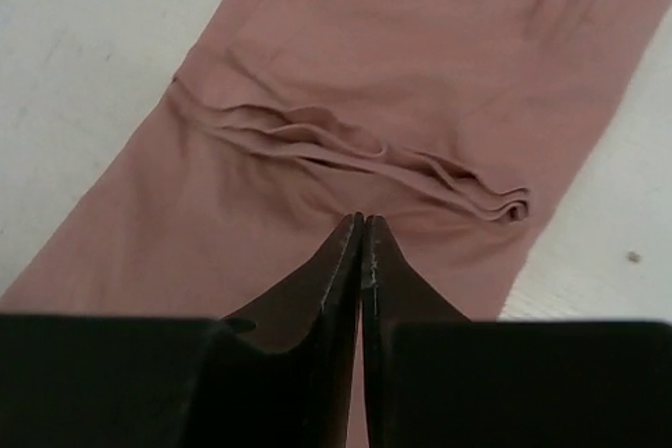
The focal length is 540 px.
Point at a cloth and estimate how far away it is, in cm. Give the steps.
Pixel: (415, 57)
Opposite edges: (213, 17), (543, 228)
Size in the image = √((543 − 213)² + (228 − 17)²) = 392 px
Real size ≈ 21.7 cm
Depth = focal length × real size ÷ size in the image = 540 × 21.7 ÷ 392 = 29.9 cm
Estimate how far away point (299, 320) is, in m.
0.079
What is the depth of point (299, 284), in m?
0.095
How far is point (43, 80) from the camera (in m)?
0.309
